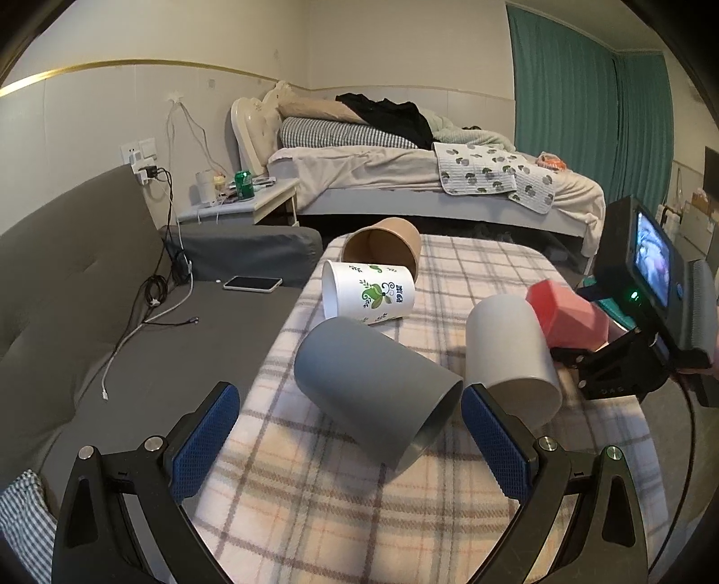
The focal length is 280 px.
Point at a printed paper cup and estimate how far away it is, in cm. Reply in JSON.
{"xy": [373, 292], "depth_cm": 25.2}
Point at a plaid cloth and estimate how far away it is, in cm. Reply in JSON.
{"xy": [314, 507], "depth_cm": 14.3}
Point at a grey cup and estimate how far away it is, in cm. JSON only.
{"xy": [373, 391], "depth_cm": 14.8}
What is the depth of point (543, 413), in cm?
14.6
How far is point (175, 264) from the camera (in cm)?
76.9
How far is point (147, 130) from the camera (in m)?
0.658
